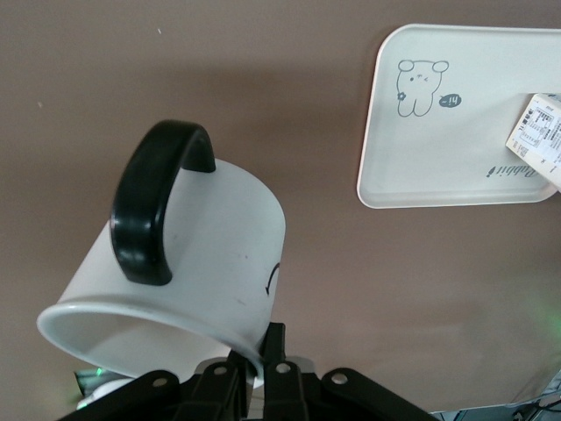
When you look at this picture and think about how far things are from the camera, which would you say is nearer, point (408, 386) or point (120, 61)?
Point (120, 61).

How far away does point (489, 331) sit from the point where this was shot?
~664 mm.

Distance of point (244, 74) relative to point (15, 220)?
~328 mm.

Which lies at a shorter distance from the camera: point (15, 220) or point (532, 383)?
Point (15, 220).

